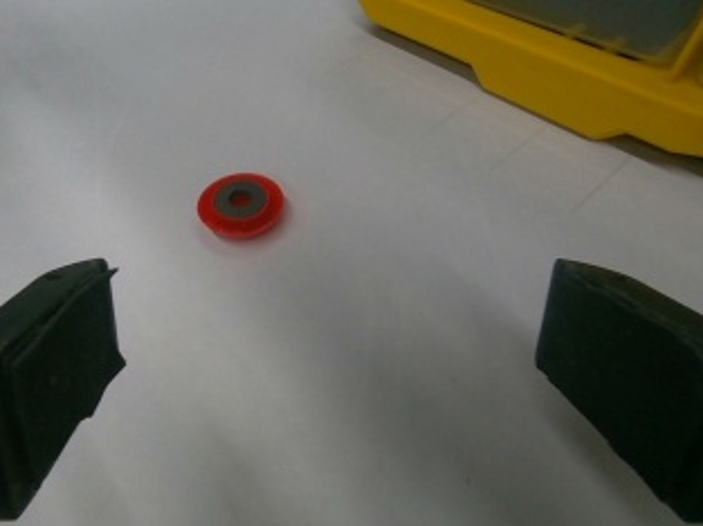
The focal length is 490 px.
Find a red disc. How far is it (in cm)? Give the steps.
Position in the image: (243, 201)
Endpoints: (198, 205), (284, 205)
Span in pixels = 284 - 198 = 86 px
Real span: about 2.9 cm
Depth = focal length * real span / span in pixels = 490 * 2.9 / 86 = 16.5 cm
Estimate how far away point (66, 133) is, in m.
0.20
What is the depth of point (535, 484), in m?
0.11
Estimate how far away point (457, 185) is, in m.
0.17
